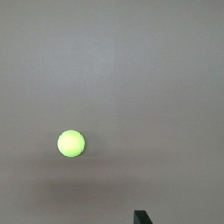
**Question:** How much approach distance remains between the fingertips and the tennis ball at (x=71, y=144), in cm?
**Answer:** About 39.7 centimetres.

